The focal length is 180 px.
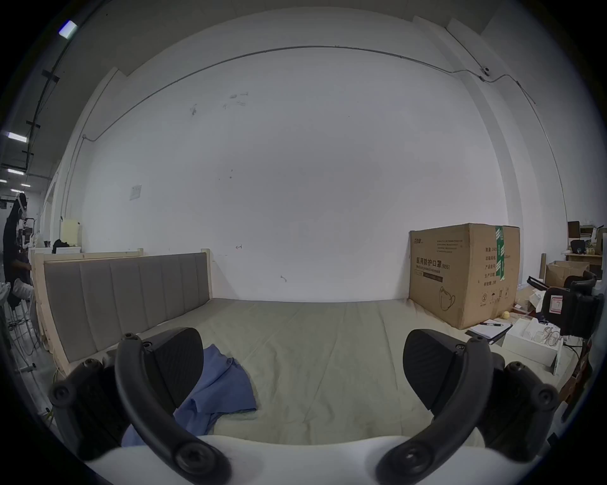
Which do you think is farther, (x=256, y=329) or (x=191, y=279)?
(x=191, y=279)

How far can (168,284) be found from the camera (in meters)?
0.798

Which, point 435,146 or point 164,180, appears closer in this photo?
point 435,146

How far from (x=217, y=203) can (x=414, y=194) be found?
5.087ft

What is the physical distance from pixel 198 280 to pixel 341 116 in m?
1.695

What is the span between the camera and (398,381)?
0.370 metres

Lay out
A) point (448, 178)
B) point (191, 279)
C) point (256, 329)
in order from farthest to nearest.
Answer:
point (448, 178) > point (191, 279) > point (256, 329)

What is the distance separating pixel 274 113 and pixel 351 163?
0.803m

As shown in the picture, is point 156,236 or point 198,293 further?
point 156,236

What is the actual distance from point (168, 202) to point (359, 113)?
1.870m

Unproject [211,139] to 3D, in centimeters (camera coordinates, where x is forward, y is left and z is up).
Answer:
(130.6, 83.1, 93.8)

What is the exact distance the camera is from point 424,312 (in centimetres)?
85.8

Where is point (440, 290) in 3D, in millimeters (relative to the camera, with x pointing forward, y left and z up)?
(782, -755, -262)

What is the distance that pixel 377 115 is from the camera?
121.5cm

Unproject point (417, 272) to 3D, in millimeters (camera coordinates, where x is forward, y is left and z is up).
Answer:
(1066, -782, -202)

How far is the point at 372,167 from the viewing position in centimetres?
121.6

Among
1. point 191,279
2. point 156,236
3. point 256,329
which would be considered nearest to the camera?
point 256,329

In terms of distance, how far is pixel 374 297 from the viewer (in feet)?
3.949

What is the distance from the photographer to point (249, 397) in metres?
0.341

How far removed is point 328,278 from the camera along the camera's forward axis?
1227 mm

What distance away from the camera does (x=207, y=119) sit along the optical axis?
4.319ft

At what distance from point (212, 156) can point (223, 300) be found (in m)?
1.191

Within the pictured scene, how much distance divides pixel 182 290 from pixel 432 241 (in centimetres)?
153.8
